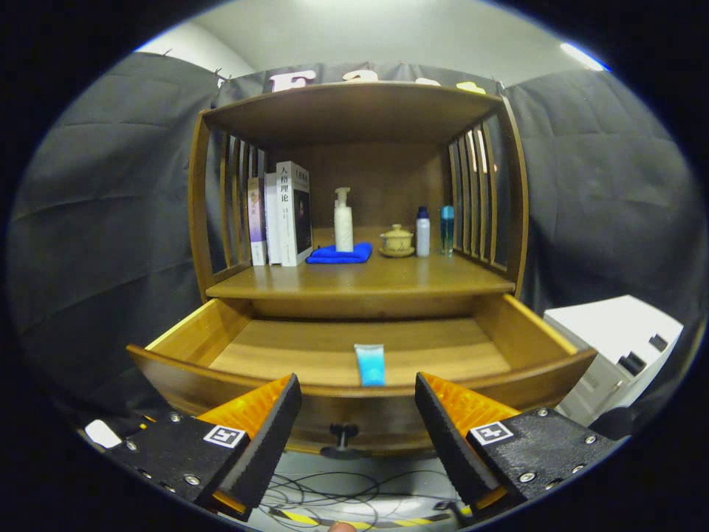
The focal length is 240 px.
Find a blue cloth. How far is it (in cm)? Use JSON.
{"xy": [323, 256], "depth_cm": 54.6}
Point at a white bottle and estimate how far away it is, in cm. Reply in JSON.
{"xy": [343, 211], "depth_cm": 55.2}
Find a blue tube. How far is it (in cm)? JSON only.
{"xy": [368, 352], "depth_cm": 36.6}
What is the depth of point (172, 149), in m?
0.66
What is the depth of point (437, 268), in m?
0.46
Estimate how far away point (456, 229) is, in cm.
59.4
